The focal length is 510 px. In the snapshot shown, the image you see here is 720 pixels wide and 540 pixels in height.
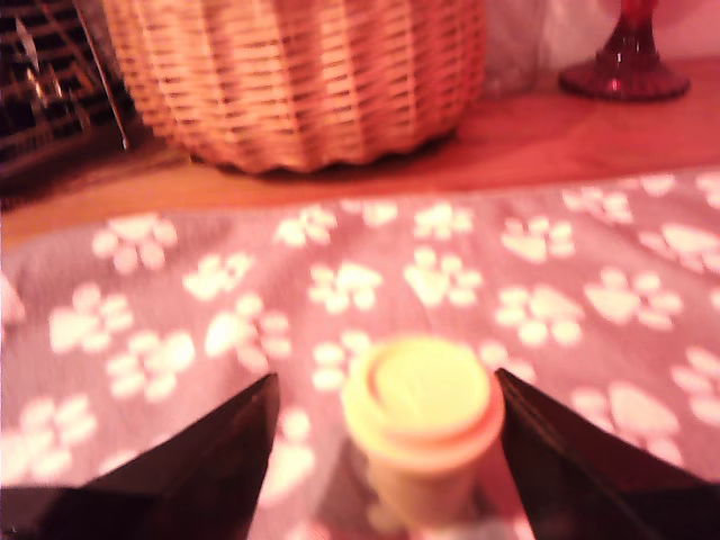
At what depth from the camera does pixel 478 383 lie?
11.3cm

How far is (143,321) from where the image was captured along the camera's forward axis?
201mm

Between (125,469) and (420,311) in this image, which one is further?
(420,311)

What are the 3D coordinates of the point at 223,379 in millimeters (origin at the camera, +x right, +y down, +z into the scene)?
(-47, 35, 171)

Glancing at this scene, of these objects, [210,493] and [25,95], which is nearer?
[210,493]

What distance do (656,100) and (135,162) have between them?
14.23 inches

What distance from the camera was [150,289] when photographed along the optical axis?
216mm

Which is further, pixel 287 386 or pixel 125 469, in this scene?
pixel 287 386

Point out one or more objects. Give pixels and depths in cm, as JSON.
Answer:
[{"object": "basket", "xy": [298, 78], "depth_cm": 24.5}]

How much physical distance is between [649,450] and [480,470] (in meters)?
0.048

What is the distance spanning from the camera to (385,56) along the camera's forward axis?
0.250 metres

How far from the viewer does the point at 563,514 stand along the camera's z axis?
9.0 centimetres

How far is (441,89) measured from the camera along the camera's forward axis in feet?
0.916

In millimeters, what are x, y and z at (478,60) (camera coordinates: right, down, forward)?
(68, -127, 301)

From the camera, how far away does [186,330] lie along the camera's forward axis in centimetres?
19.5

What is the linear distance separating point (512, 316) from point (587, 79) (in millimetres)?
274

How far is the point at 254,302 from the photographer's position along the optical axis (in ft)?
0.661

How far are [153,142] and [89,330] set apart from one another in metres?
0.205
